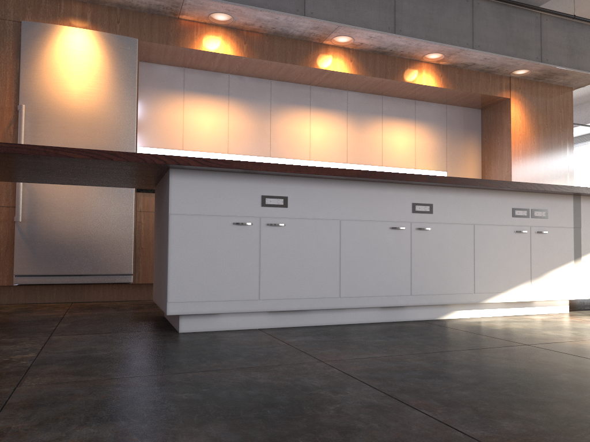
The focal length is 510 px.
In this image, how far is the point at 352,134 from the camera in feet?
20.4

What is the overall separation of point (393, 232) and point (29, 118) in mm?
3292

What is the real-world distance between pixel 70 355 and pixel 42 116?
118 inches

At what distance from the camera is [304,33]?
5.25m

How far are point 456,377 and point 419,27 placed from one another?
4.50 meters

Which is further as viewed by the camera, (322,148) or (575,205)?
(322,148)

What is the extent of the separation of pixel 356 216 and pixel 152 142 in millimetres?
2993

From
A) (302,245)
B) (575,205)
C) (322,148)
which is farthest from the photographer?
(322,148)

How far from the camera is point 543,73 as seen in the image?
6.37 metres

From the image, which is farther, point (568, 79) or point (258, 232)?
point (568, 79)

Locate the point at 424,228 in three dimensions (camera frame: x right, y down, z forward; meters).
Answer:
(0.72, -0.02, 3.39)

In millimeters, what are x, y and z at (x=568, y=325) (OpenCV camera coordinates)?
(1599, 593, 3241)

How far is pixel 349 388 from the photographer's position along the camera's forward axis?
170 centimetres

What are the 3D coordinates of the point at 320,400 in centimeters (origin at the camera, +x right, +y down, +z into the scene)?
(1, 51, 155)

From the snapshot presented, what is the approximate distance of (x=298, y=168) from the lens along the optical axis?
9.72ft

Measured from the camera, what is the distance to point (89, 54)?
456 centimetres

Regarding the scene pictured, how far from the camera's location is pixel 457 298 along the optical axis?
3.50 metres

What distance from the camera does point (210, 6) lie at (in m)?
4.69

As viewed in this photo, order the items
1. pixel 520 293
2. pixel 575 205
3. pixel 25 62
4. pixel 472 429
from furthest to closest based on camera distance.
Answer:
pixel 25 62
pixel 575 205
pixel 520 293
pixel 472 429

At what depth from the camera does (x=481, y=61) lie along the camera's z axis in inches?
236

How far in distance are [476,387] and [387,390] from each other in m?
0.31

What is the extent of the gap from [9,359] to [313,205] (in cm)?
175
